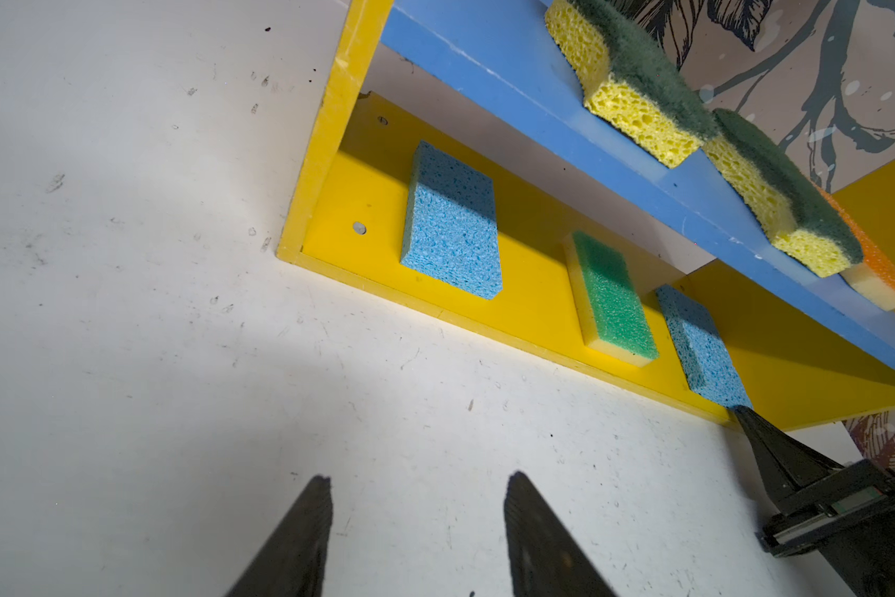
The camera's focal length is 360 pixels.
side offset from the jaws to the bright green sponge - right: 18 centimetres
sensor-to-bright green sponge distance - 32 centimetres
